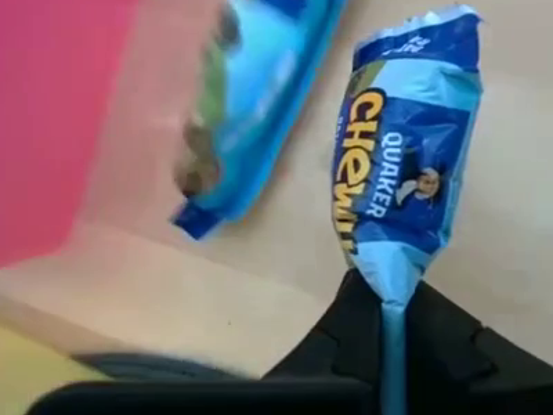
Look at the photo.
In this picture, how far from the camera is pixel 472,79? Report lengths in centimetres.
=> I'd say 8.4 centimeters.
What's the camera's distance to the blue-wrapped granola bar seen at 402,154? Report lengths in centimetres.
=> The blue-wrapped granola bar seen at 402,154 sits about 8.4 centimeters away.
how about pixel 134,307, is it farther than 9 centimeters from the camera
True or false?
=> True.
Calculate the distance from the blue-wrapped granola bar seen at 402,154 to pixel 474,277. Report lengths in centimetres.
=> 9.9 centimeters or so.
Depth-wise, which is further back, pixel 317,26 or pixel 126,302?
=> I think pixel 126,302.
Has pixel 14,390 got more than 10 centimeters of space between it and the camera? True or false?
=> True.
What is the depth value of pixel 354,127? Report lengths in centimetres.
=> Depth: 9.0 centimeters.
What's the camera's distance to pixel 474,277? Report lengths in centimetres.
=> The camera is 16.1 centimeters from pixel 474,277.
